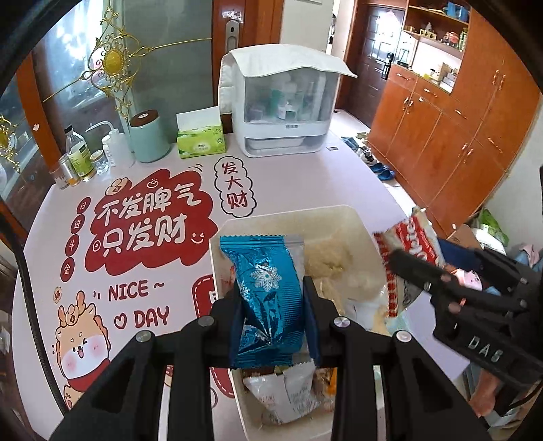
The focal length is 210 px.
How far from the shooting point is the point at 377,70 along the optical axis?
1854 millimetres

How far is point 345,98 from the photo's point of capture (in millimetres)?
2584

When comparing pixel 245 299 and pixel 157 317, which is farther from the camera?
pixel 157 317

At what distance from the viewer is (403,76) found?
3.888 feet

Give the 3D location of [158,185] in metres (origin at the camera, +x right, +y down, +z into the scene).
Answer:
(-0.280, -0.113, 0.461)

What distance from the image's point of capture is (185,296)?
0.315 m

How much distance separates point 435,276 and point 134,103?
2.440 ft

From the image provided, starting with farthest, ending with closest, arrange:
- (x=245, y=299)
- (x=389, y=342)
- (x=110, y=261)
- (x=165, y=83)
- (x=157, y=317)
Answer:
(x=165, y=83)
(x=110, y=261)
(x=157, y=317)
(x=245, y=299)
(x=389, y=342)

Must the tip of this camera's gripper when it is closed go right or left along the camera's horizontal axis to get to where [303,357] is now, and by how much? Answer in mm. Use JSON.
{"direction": "right", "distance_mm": 18}

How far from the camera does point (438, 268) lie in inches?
3.67

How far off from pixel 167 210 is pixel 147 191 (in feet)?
0.328

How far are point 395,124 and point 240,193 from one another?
188.5 centimetres

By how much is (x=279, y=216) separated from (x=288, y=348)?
0.239 metres

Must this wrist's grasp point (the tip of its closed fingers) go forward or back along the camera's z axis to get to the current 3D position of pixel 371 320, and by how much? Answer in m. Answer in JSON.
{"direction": "forward", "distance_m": 0.091}

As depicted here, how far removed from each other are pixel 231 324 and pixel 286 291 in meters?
0.033

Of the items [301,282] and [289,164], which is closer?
[301,282]

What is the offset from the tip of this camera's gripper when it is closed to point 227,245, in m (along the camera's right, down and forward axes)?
(-0.022, -0.027, -0.022)

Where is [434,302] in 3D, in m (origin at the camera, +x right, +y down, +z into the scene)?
(0.090, 0.040, 0.082)

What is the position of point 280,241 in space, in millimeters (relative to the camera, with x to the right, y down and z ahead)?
(6, 6, 117)

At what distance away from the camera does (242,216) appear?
1.380 ft

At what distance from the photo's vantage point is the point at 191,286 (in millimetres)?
326

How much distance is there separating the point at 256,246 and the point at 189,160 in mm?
506

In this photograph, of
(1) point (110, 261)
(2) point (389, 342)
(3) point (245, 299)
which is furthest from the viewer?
(1) point (110, 261)

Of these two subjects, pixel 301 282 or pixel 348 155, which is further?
pixel 348 155

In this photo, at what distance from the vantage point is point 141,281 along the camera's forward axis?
31.8cm

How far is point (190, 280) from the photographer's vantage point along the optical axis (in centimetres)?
33.2

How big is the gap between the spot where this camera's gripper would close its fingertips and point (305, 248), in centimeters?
25.7
